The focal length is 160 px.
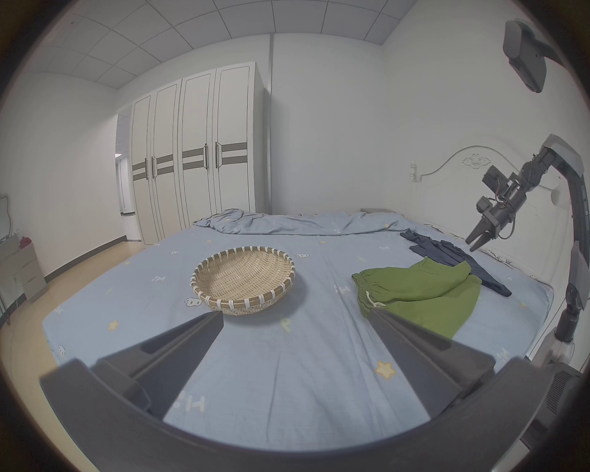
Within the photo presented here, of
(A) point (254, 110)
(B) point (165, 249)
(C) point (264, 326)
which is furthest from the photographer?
(A) point (254, 110)

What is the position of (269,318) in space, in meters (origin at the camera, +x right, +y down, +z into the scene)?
(-0.059, 0.185, 0.328)

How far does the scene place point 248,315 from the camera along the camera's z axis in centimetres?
33.4

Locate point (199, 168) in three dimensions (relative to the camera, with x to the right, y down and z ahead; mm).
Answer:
(-898, -630, 1283)

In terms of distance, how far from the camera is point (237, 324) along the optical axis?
12.11 inches

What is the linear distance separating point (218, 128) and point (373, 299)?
1651mm

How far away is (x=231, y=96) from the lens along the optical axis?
1.08 metres

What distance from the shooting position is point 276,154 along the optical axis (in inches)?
67.70

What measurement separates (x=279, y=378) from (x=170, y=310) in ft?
1.04

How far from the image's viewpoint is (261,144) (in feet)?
5.09

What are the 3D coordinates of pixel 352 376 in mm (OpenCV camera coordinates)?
(93, 229, 197)

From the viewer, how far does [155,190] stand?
51.92 inches

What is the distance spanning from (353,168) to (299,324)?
1.89 m

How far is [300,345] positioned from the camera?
26.4cm

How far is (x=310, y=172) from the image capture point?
1.79 metres

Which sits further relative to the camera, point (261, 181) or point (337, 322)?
point (261, 181)

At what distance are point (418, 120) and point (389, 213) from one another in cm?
101.2

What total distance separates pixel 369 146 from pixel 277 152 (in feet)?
3.65

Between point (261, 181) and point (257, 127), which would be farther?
point (261, 181)

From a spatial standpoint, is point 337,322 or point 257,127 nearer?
point 337,322

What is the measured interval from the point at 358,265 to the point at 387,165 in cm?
179.9

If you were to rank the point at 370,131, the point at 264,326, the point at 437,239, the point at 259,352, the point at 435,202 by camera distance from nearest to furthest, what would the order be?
the point at 259,352 → the point at 264,326 → the point at 437,239 → the point at 435,202 → the point at 370,131

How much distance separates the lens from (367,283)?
0.41 m
